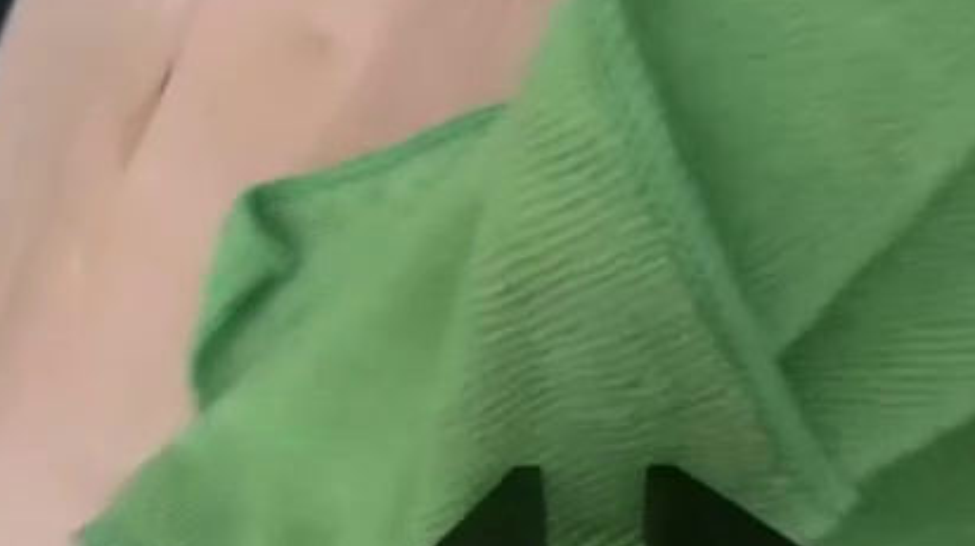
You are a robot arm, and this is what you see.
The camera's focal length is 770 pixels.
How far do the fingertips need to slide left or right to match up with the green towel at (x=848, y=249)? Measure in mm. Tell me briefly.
33 mm to the right, approximately.
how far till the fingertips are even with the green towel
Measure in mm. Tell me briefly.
Approx. 8 mm.
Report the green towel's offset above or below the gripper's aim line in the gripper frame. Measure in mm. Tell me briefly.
34 mm up relative to the gripper axis.
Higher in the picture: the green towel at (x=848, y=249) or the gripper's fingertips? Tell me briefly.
The green towel at (x=848, y=249) is higher in the picture.
